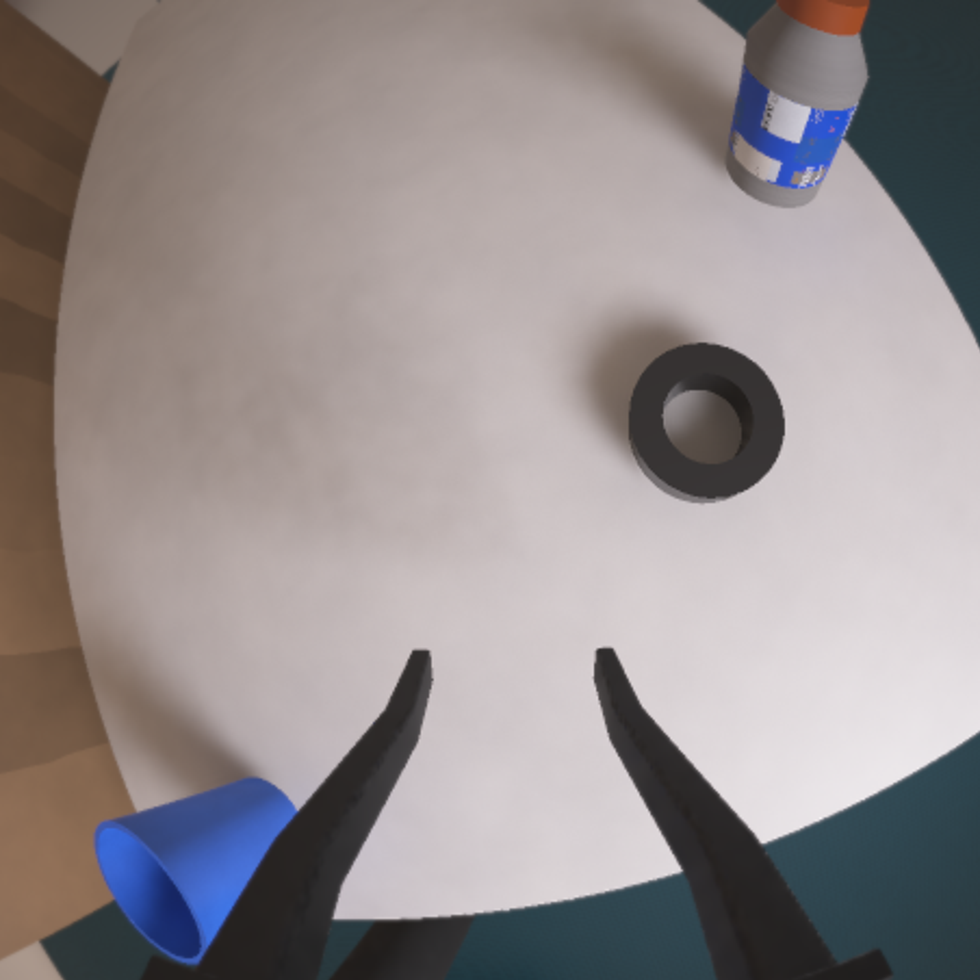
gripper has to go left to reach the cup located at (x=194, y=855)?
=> Yes
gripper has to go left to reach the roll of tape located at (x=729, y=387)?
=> No
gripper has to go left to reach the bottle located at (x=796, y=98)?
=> No
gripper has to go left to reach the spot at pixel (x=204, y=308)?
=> Yes
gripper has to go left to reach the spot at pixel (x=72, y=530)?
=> Yes
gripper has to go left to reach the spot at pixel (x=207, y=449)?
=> Yes
